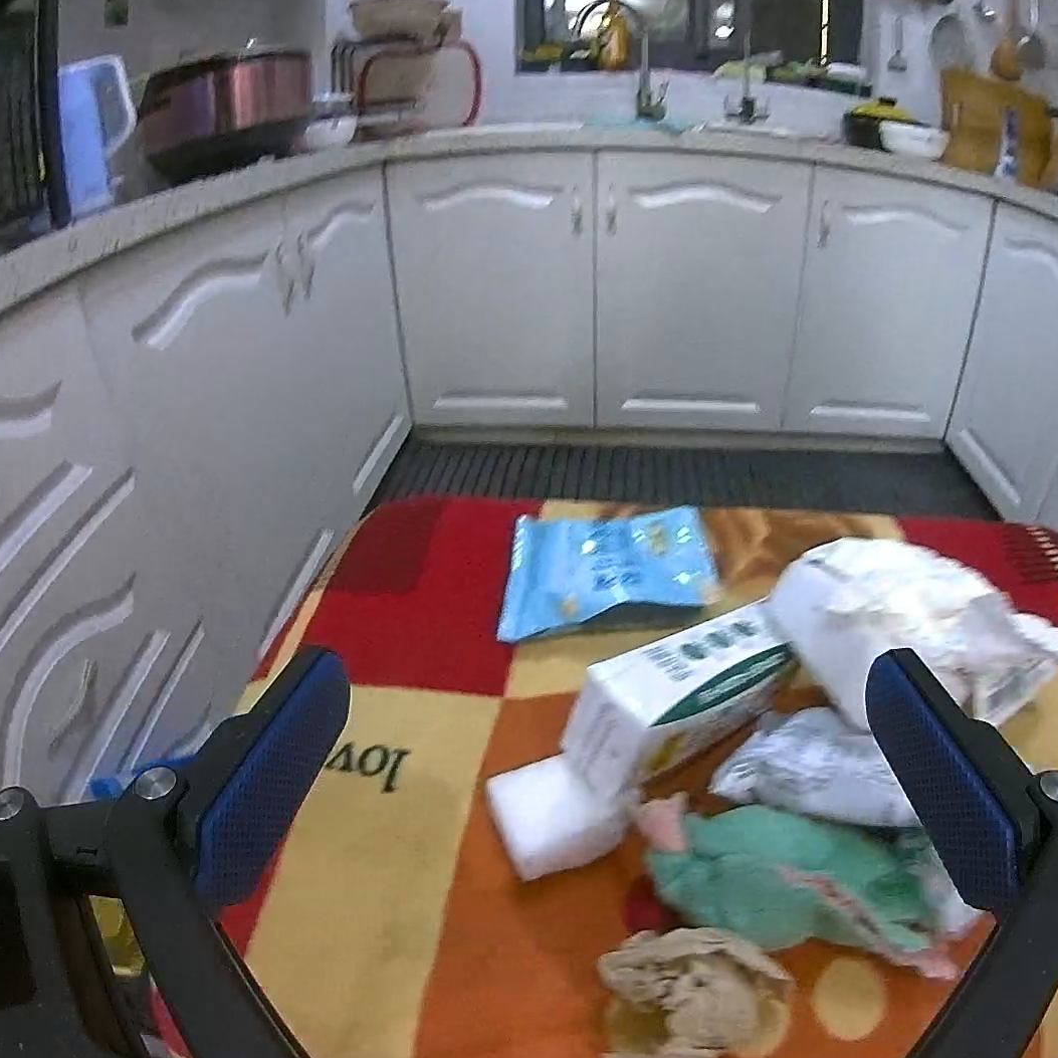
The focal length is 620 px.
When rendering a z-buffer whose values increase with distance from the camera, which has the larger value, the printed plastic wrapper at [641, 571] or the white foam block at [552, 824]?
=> the printed plastic wrapper
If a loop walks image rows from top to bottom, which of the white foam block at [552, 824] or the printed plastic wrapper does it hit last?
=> the white foam block
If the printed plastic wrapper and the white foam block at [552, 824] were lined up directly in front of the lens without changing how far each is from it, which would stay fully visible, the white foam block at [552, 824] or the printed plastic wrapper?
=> the white foam block
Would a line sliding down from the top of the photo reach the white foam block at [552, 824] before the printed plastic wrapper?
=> no
